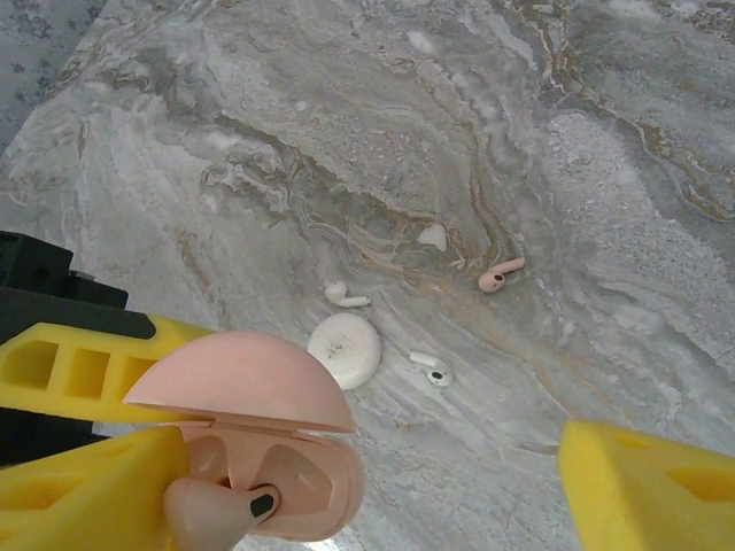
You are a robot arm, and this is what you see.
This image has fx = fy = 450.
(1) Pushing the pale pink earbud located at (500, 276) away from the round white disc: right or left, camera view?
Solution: right
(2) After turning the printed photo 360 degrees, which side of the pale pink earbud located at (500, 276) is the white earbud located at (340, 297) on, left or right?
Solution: left
